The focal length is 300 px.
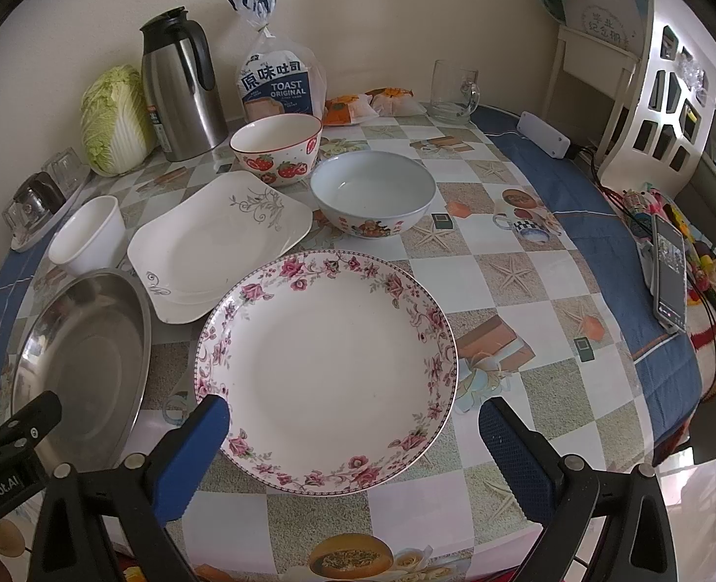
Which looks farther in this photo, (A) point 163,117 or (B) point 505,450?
(A) point 163,117

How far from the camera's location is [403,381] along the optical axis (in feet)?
0.673

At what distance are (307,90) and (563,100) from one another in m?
0.628

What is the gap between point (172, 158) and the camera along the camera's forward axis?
42.4 cm

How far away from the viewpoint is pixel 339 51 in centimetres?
45.6

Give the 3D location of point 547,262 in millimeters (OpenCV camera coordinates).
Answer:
(208, -34, 282)

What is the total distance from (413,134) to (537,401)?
0.424m

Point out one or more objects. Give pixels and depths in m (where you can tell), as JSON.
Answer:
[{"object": "toast bag", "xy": [277, 85], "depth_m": 0.373}, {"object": "phone", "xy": [669, 273]}, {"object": "round floral plate", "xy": [327, 371], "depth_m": 0.211}, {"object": "strawberry bowl", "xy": [275, 146]}, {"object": "glass mug", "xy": [451, 94]}]

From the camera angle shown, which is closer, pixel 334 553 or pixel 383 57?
pixel 334 553

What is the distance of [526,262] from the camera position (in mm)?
281

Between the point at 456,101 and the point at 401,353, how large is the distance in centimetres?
49.6

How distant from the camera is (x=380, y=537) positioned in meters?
0.144

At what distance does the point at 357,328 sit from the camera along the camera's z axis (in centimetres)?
23.2

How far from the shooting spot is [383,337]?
0.227 m

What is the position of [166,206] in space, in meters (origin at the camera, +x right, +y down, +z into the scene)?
(-0.263, -0.120, 0.343)

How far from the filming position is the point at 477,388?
0.207m

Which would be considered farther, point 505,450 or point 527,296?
point 527,296

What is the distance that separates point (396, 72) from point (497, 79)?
0.780 ft
